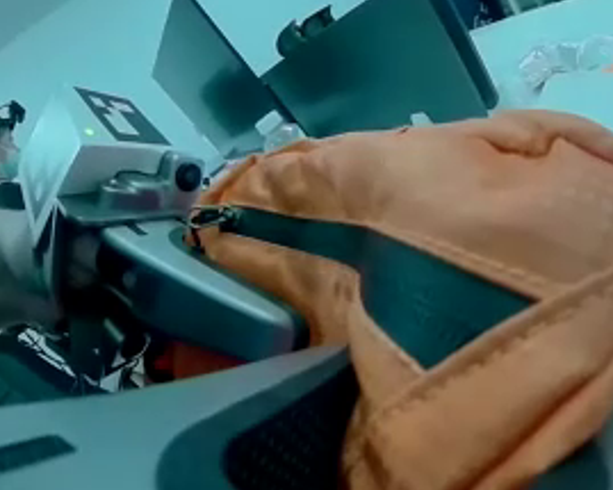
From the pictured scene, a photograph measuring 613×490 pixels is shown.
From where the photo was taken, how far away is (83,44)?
2178 mm

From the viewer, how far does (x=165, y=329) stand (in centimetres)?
16.0

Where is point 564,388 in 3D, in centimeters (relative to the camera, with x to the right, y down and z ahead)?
(5.4, 3.5, 6.2)

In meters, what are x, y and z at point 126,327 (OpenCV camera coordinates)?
(-0.100, 0.047, 0.191)

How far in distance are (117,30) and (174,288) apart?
297.7 cm

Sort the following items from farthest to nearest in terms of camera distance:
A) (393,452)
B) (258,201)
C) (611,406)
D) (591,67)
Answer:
1. (591,67)
2. (258,201)
3. (393,452)
4. (611,406)

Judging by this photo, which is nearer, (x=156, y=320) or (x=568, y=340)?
(x=568, y=340)

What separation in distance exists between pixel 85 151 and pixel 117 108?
0.204 ft

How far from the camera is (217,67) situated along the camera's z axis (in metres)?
0.595

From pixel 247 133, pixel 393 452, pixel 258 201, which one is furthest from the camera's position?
pixel 247 133

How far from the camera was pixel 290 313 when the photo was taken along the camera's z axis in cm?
13.7

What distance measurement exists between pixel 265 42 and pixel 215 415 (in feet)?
9.980

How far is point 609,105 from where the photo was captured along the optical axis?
27.3 cm

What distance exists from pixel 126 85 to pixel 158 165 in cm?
270.4

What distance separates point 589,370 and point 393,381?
1.96 inches

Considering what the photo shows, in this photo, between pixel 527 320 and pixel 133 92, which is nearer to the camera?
pixel 527 320

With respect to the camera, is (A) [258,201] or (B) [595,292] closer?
(B) [595,292]

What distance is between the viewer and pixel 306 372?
0.093m

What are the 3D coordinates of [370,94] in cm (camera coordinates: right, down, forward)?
(10.4, -25.8, 54.6)

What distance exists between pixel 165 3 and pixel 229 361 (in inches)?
121.08

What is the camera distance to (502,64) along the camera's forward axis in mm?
537

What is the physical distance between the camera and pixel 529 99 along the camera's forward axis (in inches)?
15.50

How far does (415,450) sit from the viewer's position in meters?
0.081
